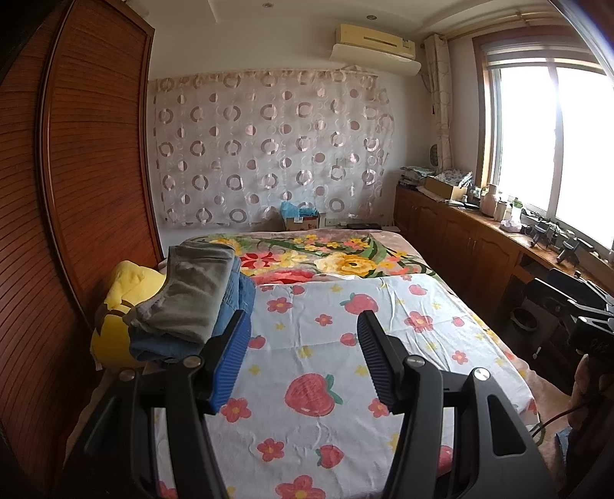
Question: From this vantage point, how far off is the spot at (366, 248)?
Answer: 140.8 centimeters

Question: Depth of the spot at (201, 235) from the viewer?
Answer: 215.2 centimeters

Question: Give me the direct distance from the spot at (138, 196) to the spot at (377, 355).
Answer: 129.1 centimeters

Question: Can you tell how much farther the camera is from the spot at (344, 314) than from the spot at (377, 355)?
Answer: 38.6 centimeters

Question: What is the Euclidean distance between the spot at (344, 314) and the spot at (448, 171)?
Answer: 201.8 centimeters

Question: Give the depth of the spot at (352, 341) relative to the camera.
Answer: 40.3 centimeters

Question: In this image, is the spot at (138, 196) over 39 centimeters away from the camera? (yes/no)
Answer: Yes

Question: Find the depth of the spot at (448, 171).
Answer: 178.8 centimeters

